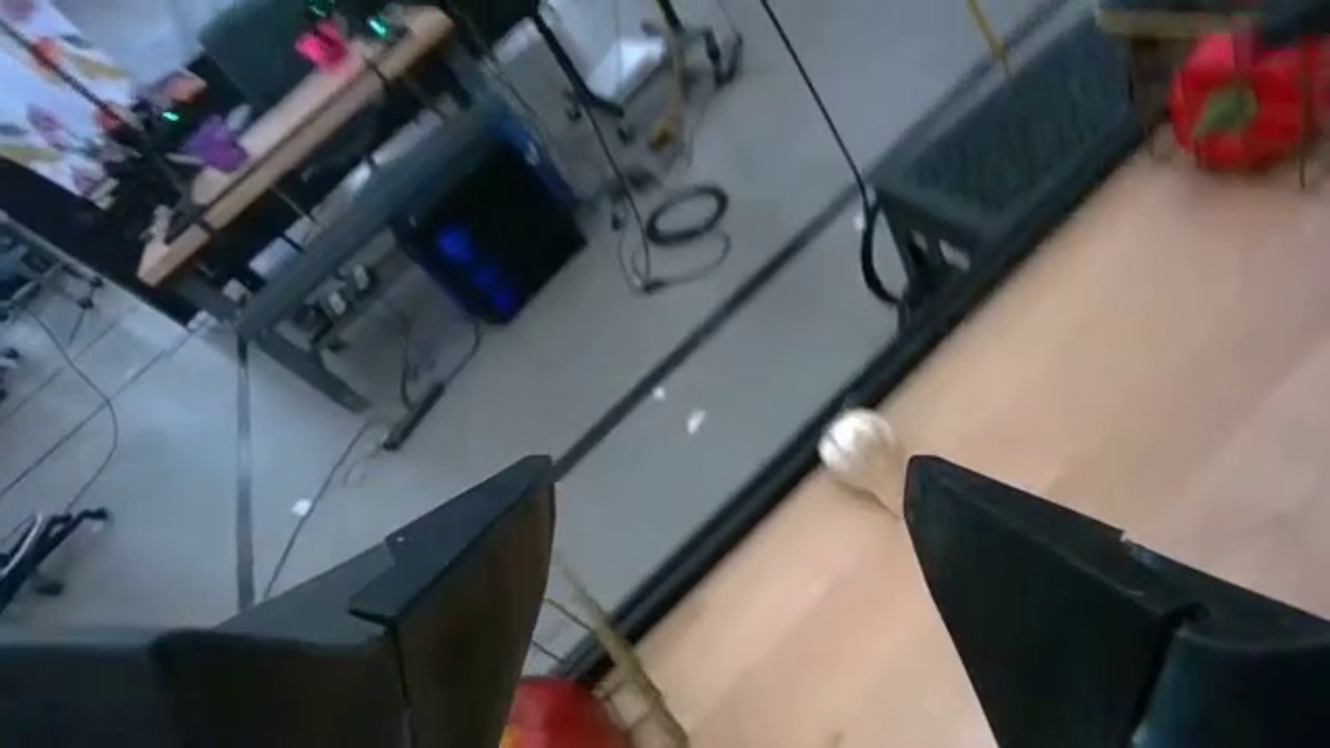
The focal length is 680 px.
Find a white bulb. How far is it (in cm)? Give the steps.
Location: (857, 447)
Opposite edges: (854, 487), (890, 428)
Size in pixels = √((890 - 854)² + (487 - 428)²) = 69 px
True size ≈ 4.0 cm
Depth = focal length · true size / size in pixels = 680 · 4.0 / 69 = 39.4 cm
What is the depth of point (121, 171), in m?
2.389
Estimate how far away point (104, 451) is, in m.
3.789
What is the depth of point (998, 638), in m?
0.082
